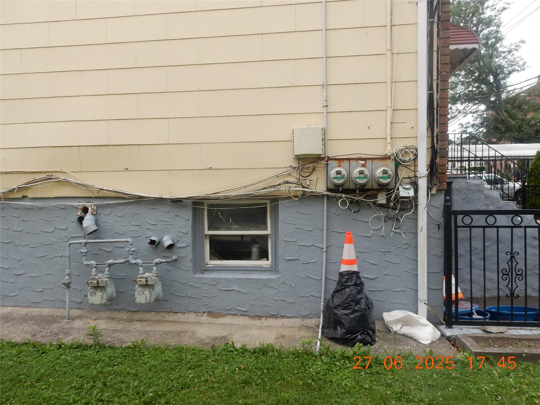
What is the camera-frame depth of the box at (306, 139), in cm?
411.2
